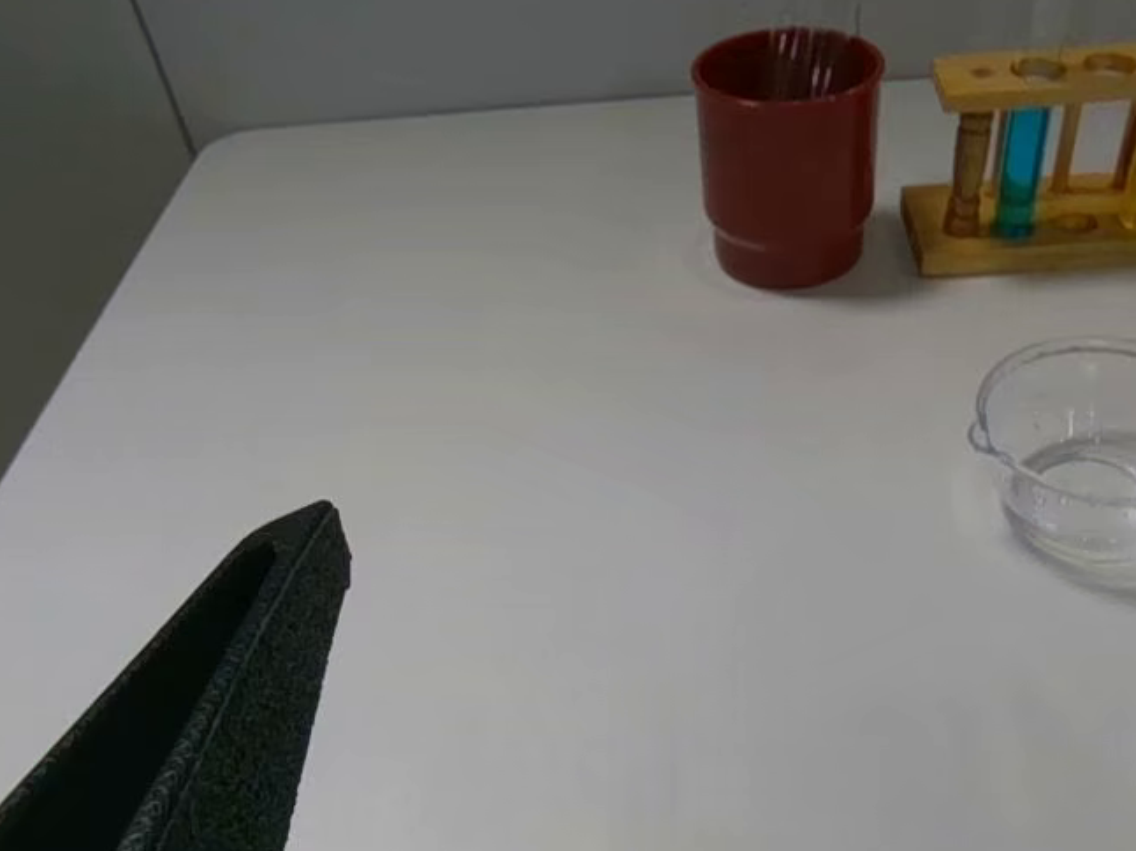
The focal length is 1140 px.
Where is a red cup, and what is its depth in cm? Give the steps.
Location: (783, 146)
Endpoints: (702, 157), (872, 161)
Apparent size = √((872 - 702)² + (161 - 157)²) = 170 px
Physical size ≈ 7.3 cm
Distance from the camera = focal length × physical size / apparent size = 1140 × 7.3 / 170 = 49.0 cm
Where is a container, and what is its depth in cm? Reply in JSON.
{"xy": [1110, 424], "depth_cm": 43.4}
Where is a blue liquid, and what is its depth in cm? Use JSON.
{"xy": [1026, 125], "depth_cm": 47.9}
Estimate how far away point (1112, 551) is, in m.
0.388
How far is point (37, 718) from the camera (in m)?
0.367
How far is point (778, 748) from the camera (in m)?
0.339
